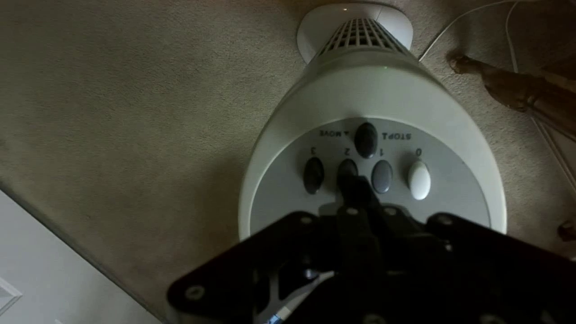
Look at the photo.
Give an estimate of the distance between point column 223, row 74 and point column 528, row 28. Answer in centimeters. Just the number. 74.1
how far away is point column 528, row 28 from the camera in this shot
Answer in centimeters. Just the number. 75.5
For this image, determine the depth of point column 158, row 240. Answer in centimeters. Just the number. 120.1
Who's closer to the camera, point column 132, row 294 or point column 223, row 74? point column 223, row 74
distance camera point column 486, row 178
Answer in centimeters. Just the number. 16.8
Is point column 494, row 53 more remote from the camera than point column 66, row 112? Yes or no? No
